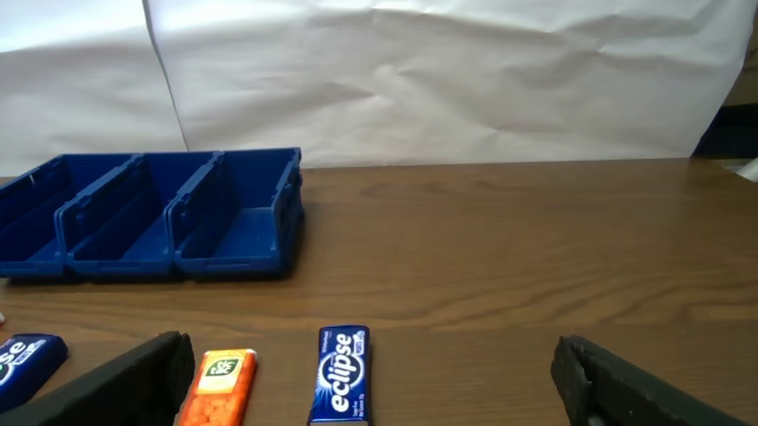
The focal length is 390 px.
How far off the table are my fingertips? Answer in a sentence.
The drop is 16.9 cm.

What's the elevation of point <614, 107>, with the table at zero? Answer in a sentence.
It's 8.7 cm up.

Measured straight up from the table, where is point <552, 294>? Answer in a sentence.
It's 0.0 cm up.

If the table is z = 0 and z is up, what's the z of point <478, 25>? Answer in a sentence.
It's 20.0 cm up.

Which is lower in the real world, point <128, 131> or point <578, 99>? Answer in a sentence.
It's point <128, 131>.

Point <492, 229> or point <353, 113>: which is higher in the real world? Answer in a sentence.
Point <353, 113> is higher.

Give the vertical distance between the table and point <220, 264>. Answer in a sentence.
Its height is 2.9 cm.

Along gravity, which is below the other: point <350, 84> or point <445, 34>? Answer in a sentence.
Point <350, 84> is lower.

